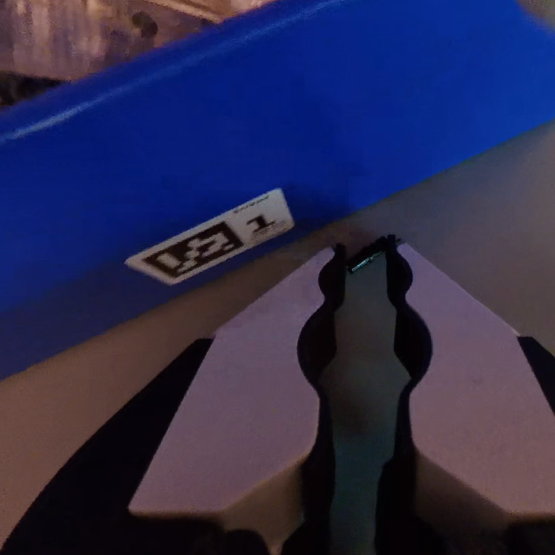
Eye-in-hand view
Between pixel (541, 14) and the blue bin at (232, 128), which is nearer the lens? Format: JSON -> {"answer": "pixel (541, 14)"}
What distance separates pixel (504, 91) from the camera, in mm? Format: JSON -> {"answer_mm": 110}
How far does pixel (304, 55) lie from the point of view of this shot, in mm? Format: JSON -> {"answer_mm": 66}
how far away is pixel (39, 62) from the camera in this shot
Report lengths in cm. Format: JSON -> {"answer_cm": 8.7}
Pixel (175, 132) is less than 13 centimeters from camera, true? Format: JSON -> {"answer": true}
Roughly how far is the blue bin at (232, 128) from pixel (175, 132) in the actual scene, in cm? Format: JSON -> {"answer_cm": 1.0}
